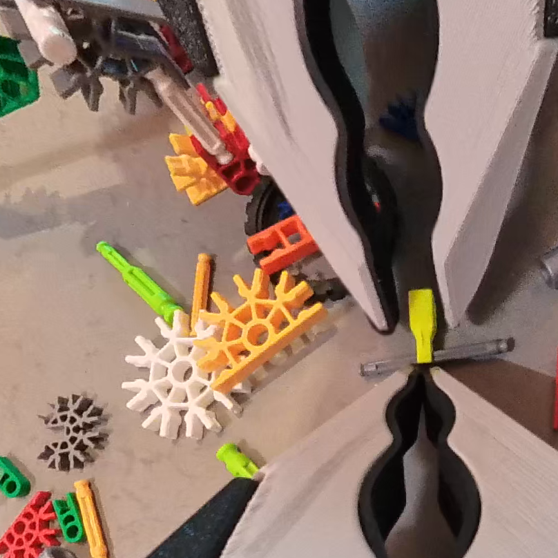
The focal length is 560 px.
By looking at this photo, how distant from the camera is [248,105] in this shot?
0.429ft

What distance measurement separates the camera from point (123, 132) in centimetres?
22.3

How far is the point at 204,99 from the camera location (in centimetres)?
17.9

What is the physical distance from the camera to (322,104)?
0.406ft
